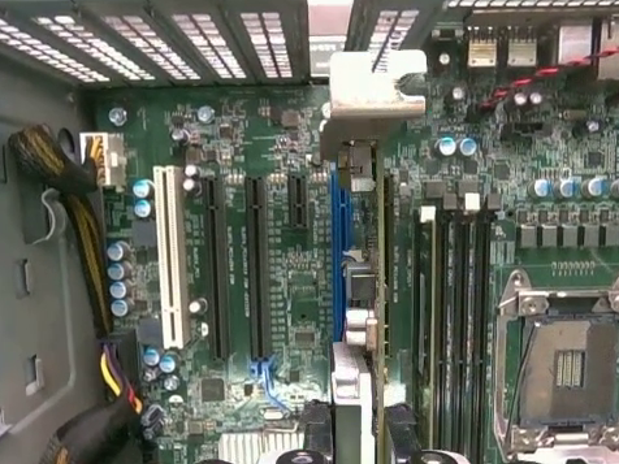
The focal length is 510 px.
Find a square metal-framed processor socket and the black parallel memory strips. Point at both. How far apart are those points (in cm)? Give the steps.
Square metal-framed processor socket: at (568, 364), depth ≈ 26.2 cm
Black parallel memory strips: at (458, 298), depth ≈ 25.4 cm
Gap across the image ≈ 6.9 cm
Depth gap = 26.2 - 25.4 = 0.8 cm
Straight-line distance = √(gap across the image² + depth gap²) = √(6.9² + 0.8²) = 6.9 cm
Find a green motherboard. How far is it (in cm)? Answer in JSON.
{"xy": [237, 142], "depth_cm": 24.6}
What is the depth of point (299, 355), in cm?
26.0
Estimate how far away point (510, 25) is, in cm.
22.0
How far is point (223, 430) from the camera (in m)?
0.264
